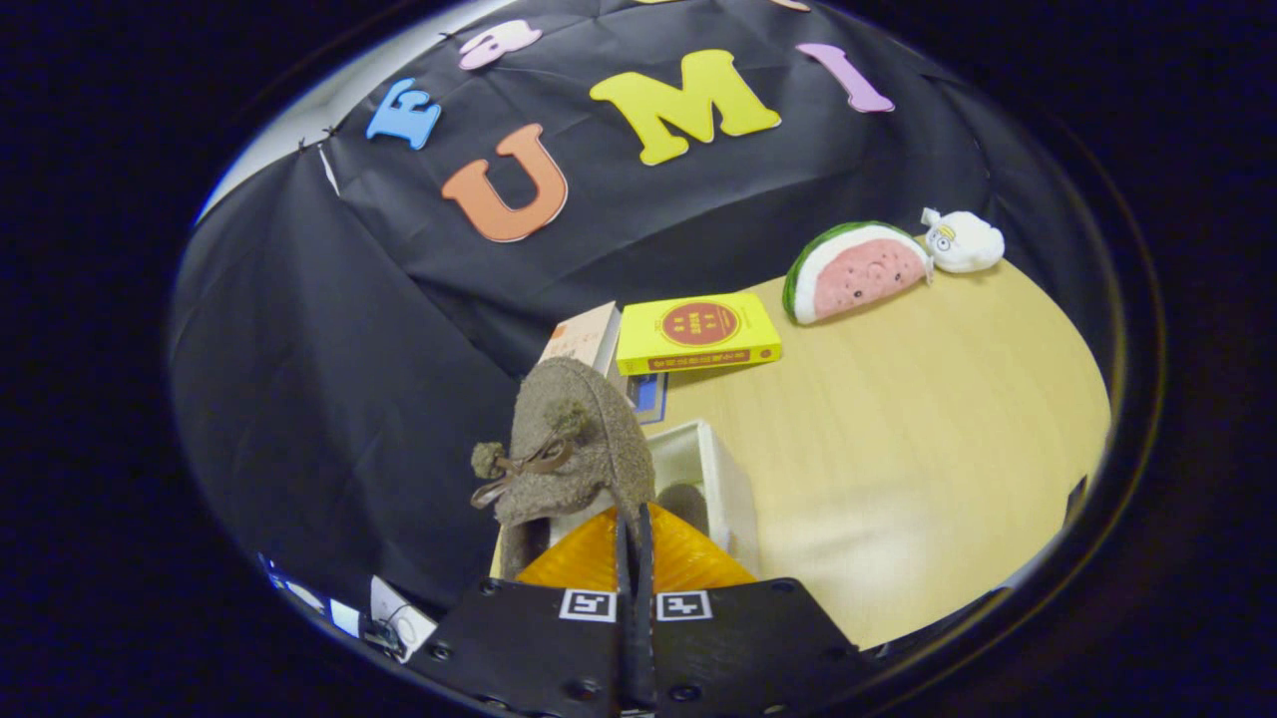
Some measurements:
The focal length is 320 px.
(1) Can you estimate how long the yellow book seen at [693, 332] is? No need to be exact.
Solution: ~26 cm
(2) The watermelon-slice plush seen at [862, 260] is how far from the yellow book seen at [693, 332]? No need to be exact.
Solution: ~32 cm
